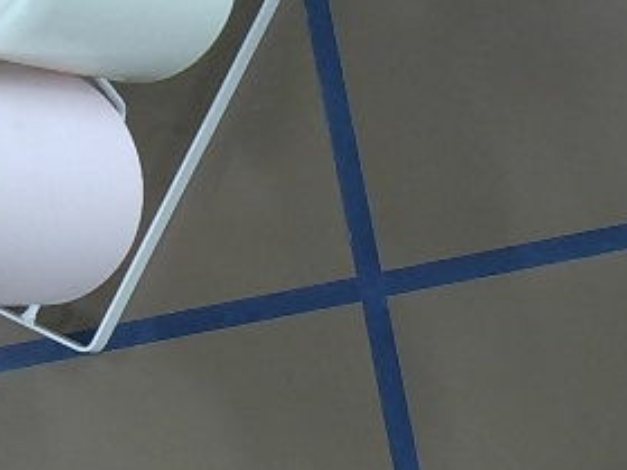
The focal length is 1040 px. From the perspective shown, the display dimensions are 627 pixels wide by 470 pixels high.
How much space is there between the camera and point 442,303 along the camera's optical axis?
1.322 feet

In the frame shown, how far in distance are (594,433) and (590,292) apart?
0.054 meters

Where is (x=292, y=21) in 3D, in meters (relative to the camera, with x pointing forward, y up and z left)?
(0.424, 0.084, 0.008)

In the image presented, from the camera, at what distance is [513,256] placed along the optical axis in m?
0.403

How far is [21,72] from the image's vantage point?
0.999 feet

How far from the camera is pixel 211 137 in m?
0.421

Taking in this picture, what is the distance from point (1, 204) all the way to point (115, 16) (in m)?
0.062

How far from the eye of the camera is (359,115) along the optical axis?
417 millimetres

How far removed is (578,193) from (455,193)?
1.88 inches

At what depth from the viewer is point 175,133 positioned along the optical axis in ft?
1.383

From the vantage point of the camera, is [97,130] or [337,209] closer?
[97,130]

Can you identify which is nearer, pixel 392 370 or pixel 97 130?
pixel 97 130

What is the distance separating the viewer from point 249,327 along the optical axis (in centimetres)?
40.9

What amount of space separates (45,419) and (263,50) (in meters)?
0.169

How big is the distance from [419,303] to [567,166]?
0.078 m

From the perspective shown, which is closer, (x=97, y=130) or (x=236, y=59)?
(x=97, y=130)

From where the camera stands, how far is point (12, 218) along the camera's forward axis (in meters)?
0.275

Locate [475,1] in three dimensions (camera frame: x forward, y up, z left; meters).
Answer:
(0.419, 0.092, -0.064)

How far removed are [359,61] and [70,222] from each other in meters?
0.164

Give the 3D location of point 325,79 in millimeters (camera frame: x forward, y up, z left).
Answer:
(420, 61, -5)

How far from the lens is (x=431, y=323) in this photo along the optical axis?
15.84 inches
